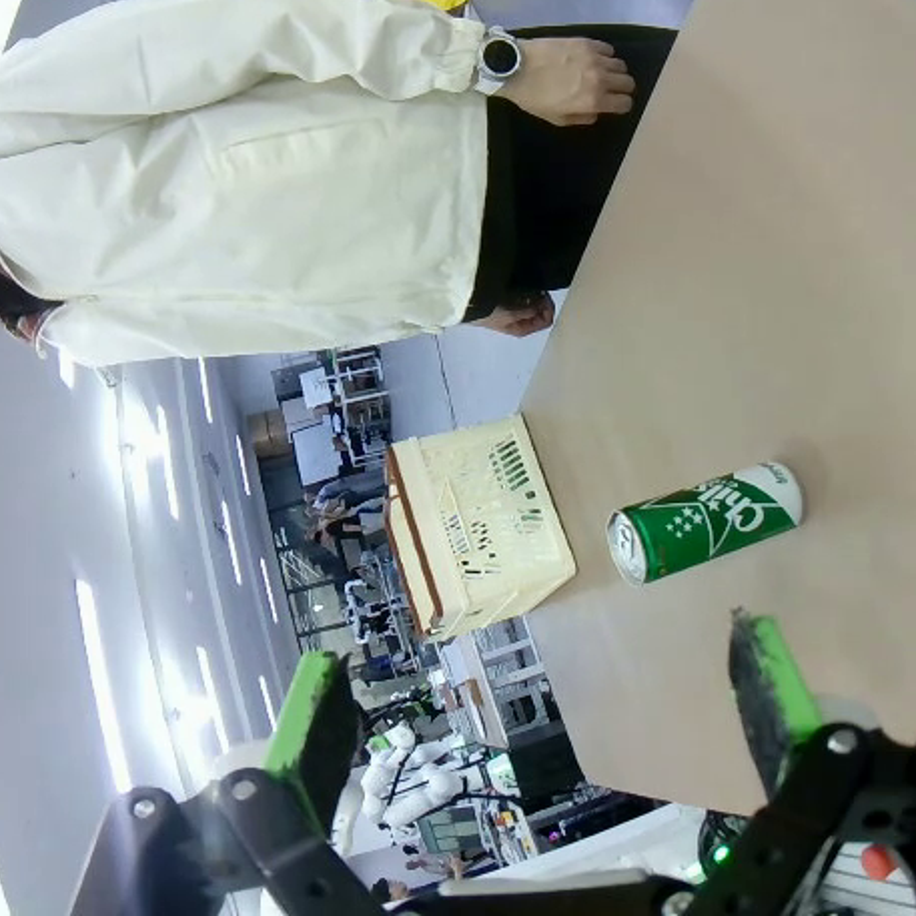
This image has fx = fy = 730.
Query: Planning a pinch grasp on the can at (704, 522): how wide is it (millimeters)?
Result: 50 millimeters
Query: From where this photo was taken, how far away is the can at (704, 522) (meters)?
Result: 0.462 meters
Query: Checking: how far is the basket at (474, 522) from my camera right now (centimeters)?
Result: 98.1 centimeters
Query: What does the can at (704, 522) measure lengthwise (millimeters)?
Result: 142 millimeters
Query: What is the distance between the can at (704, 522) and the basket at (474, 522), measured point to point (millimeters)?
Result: 560 millimeters
